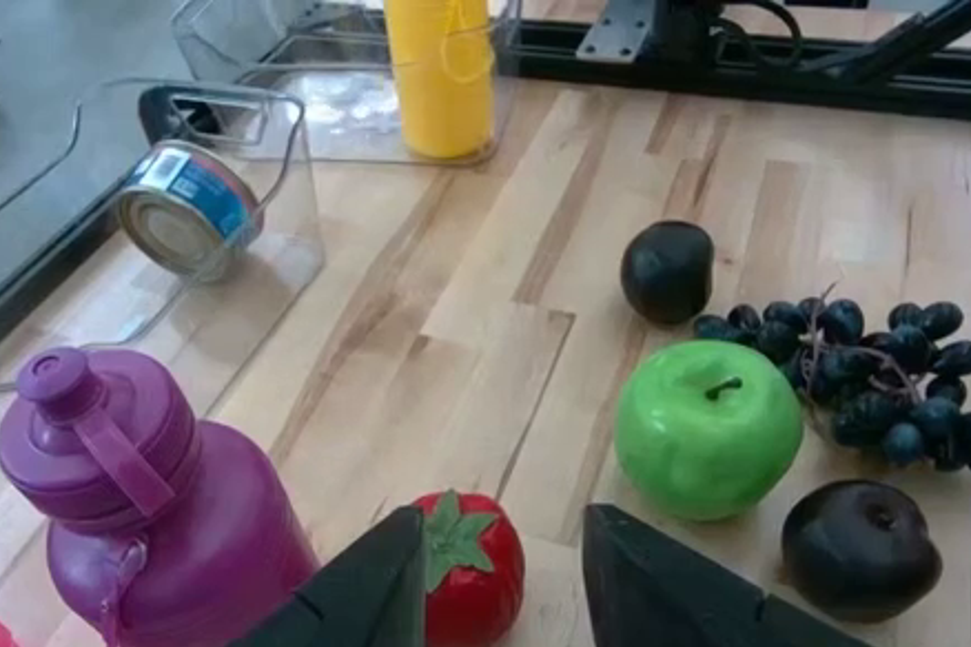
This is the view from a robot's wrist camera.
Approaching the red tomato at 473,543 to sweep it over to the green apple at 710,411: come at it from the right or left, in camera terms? Left
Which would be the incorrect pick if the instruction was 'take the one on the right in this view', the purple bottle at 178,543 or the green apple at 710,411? The purple bottle
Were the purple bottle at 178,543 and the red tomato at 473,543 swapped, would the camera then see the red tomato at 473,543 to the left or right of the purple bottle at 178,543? Left
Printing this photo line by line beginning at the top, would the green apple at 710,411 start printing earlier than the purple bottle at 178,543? Yes
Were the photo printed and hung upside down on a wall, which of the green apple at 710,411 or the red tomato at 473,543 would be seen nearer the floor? The green apple
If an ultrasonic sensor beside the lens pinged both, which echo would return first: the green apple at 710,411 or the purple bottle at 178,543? The purple bottle
